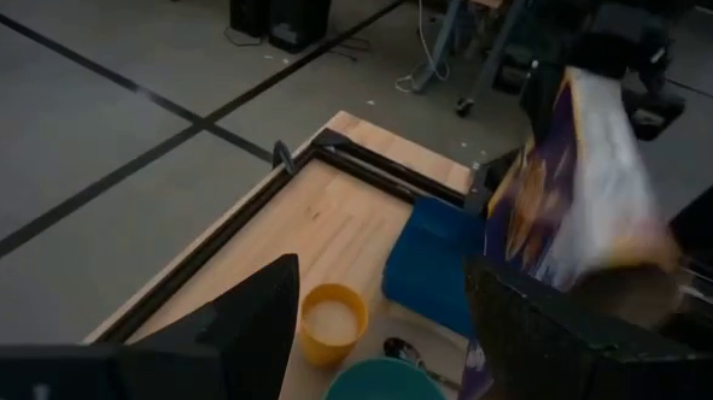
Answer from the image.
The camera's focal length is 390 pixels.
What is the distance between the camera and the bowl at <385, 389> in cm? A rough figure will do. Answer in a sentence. It's roughly 46 centimetres from the lens.
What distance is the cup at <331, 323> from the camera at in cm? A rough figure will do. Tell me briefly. About 46 centimetres.
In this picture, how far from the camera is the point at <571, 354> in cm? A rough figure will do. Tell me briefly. 6 centimetres or so.
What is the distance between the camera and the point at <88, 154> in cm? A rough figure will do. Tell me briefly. 184 centimetres.
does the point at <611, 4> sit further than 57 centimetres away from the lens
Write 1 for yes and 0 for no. 0
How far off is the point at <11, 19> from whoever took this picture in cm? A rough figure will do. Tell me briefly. About 253 centimetres.
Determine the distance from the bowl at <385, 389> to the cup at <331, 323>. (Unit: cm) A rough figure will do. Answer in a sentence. They're about 10 centimetres apart.
